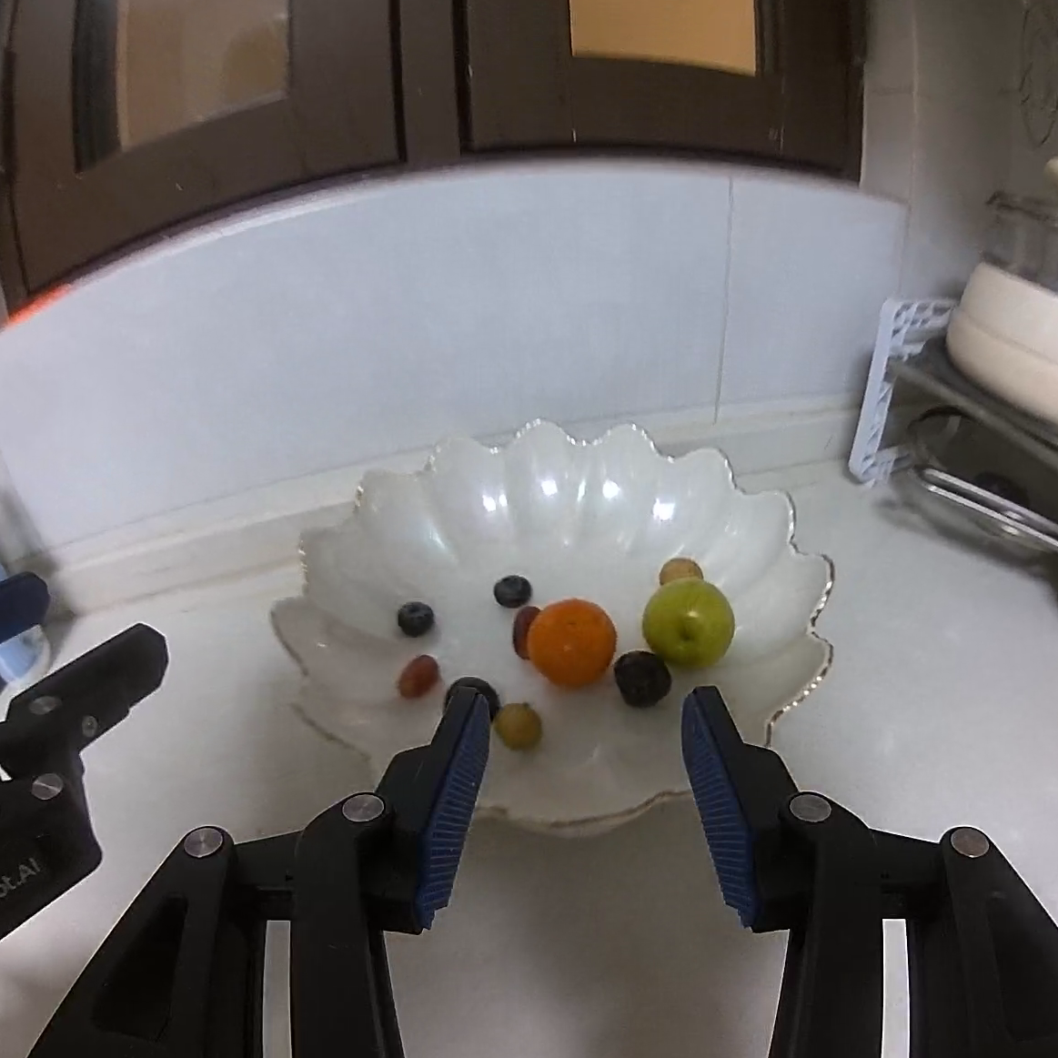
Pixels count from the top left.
1. What's the minimum gripper opening that fits around the green apple (cm)? Round it. Reply in plain English.
5 centimetres or so.
2. Which is at less depth: the green apple or the white scalloped bowl? Reply in plain English.
The green apple, by the look of it.
3. From the white scalloped bowl near (584, 518), how far is the green apple near (690, 616) (cm)? Round it. Reply in plain English.
That's roughly 13 centimetres.
